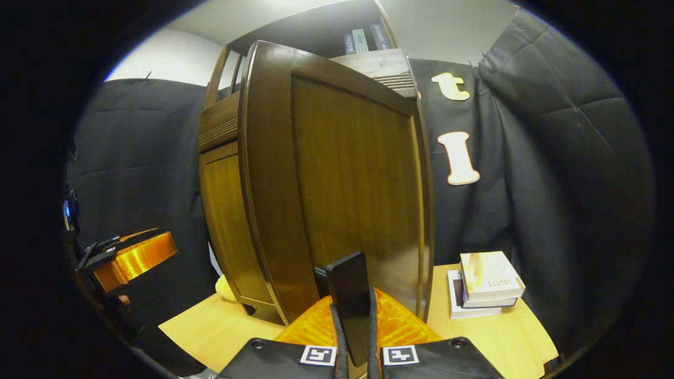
Q: Distance from camera to pixel column 425, row 97: does it exceed 2.3 meters?
A: no
Q: Of pixel column 480, row 230 and pixel column 515, row 177, which lies nearer to the camera?
A: pixel column 515, row 177
Q: Where along the depth axis is pixel column 276, row 117, counting from the camera? Round it.
A: roughly 0.14 meters
Q: depth from camera for pixel column 472, row 283
Round it.
A: roughly 0.41 meters
Q: From where this photo was taken, how far away is pixel column 465, row 299? Round it.
A: roughly 0.40 meters
Q: Give me the range from the camera to pixel column 470, row 292. Round it.
A: roughly 0.38 meters
